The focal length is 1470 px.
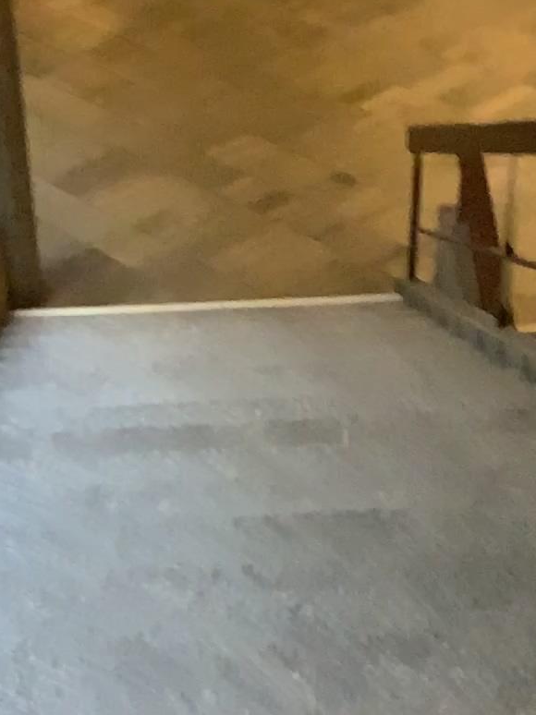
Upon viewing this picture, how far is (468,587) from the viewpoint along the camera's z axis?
2.64 metres

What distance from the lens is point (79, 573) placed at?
9.29ft

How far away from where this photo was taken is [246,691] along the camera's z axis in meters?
2.20

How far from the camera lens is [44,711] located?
6.97 feet

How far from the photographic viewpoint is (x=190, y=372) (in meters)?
4.55

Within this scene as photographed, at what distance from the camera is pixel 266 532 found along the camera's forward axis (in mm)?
3077

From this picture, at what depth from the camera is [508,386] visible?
14.3 feet

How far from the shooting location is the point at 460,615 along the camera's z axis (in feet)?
8.19
